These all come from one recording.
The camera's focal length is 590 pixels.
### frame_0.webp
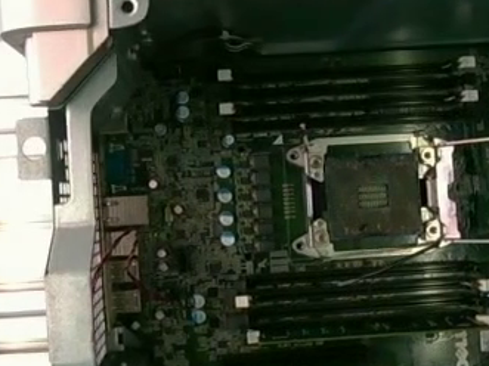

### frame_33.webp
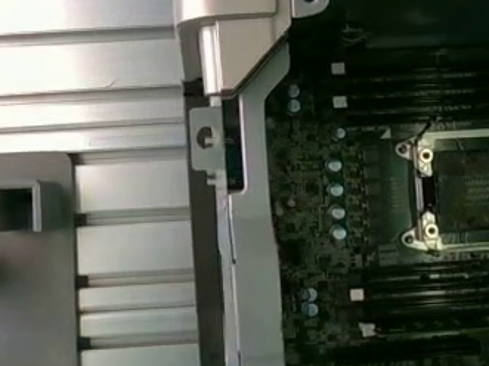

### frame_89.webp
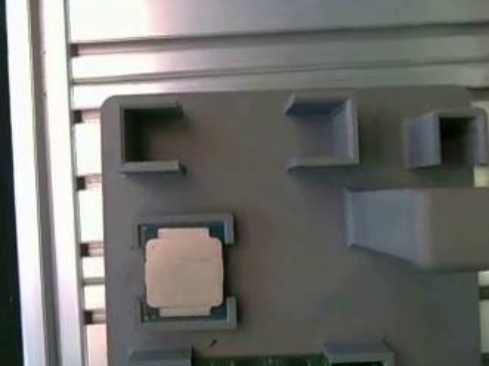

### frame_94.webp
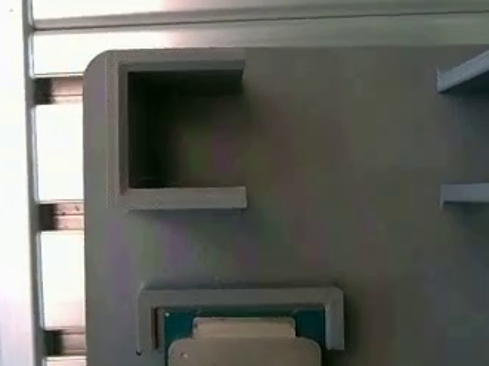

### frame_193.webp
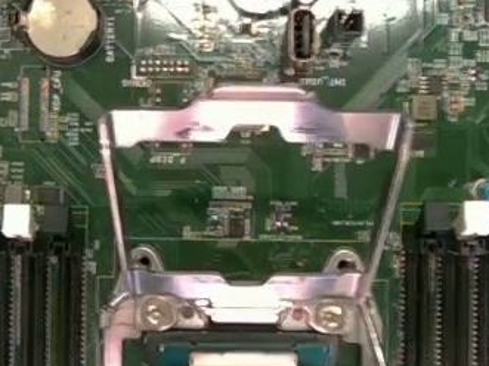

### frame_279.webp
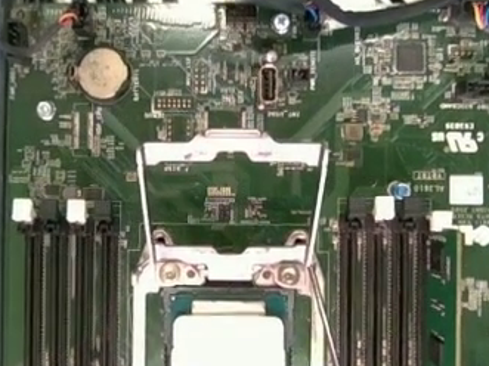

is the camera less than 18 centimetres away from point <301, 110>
No
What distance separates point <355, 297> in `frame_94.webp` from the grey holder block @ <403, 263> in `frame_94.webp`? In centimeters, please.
Around 1.8 centimetres
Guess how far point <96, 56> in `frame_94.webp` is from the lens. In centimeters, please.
Around 17.7 centimetres
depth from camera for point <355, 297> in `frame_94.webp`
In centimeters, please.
Around 17.9 centimetres
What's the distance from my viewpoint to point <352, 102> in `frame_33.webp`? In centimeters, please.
Around 36.7 centimetres
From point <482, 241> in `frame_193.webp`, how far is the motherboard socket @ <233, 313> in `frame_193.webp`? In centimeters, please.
Around 6.9 centimetres
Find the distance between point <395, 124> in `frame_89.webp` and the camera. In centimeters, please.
Around 35.0 centimetres
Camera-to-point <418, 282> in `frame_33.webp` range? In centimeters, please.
Around 36.9 centimetres
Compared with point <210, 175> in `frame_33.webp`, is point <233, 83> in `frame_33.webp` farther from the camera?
No
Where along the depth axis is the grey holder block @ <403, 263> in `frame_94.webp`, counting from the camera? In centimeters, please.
Around 17.9 centimetres
